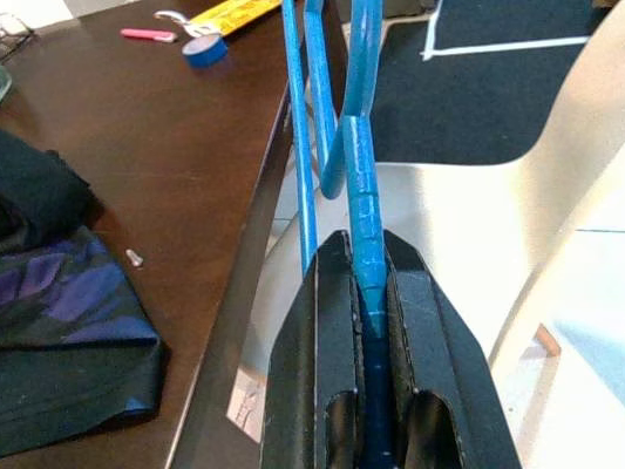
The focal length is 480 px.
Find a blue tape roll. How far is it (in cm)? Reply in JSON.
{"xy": [205, 49], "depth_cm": 57.2}
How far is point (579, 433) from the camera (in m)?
0.79
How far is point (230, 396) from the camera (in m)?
0.29
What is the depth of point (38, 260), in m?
0.34
